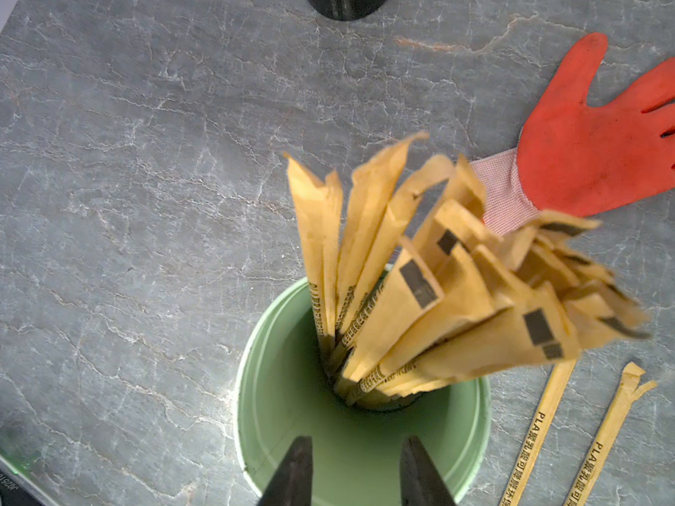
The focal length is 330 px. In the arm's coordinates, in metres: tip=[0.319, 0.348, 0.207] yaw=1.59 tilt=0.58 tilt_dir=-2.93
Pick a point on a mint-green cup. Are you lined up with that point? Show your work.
Mint-green cup: pixel (266, 391)
Going straight down, the gripper lands at: (382, 359)
Gap right in the image ≈ -0.049 m
Gap up in the image ≈ 0.003 m
Image right, in the arm's axes = (cos(yaw), sin(yaw)) = (cos(1.59), sin(1.59)) = (-0.019, 1.000)
Image up, in the arm's axes = (-sin(yaw), cos(yaw)) = (-1.000, -0.019)
Move = gap right * image right + gap up * image up = -0.049 * (-0.019, 1.000) + 0.003 * (-1.000, -0.019) = (-0.002, -0.049) m
Target = tip + move = (0.319, 0.348) + (-0.002, -0.049) = (0.317, 0.299) m
Length of the move = sqrt((-0.002)^2 + (-0.049)^2) = 0.049 m
Lined up (within 0.02 m)? 0.049 >= 0.02, so no
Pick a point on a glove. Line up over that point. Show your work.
Glove: pixel (596, 159)
Going straight down, the gripper lands at: (382, 359)
Gap right in the image ≈ 0.170 m
Gap up in the image ≈ 0.151 m
Image right, in the arm's axes = (cos(yaw), sin(yaw)) = (cos(1.59), sin(1.59)) = (-0.019, 1.000)
Image up, in the arm's axes = (-sin(yaw), cos(yaw)) = (-1.000, -0.019)
Move = gap right * image right + gap up * image up = 0.170 * (-0.019, 1.000) + 0.151 * (-1.000, -0.019) = (-0.154, 0.167) m
Target = tip + move = (0.319, 0.348) + (-0.154, 0.167) = (0.165, 0.515) m
Length of the move = sqrt((-0.154)^2 + 0.167^2) = 0.227 m
Lined up to begin with (within 0.02 m)? 0.227 >= 0.02, so no
